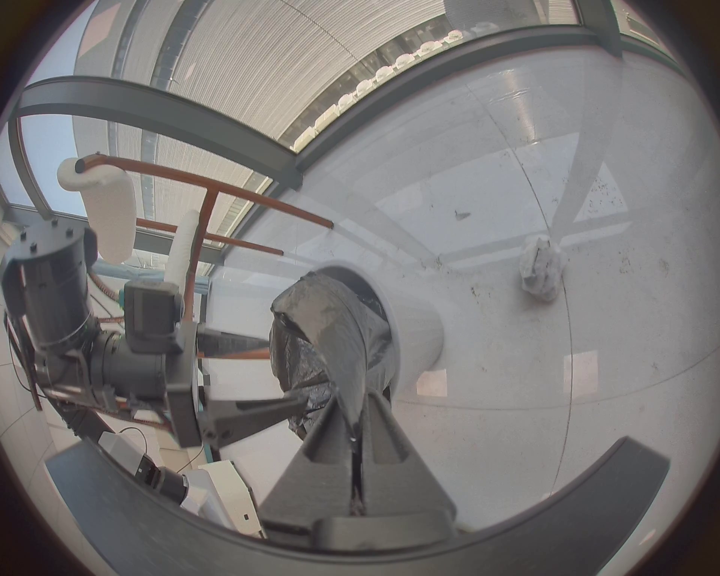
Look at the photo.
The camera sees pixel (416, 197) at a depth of 40.3 cm.
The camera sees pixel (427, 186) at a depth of 38.6 cm.
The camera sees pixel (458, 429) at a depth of 31.6 cm.
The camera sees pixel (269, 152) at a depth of 65.3 cm.
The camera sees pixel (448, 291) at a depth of 36.3 cm.
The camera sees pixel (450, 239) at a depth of 35.7 cm.
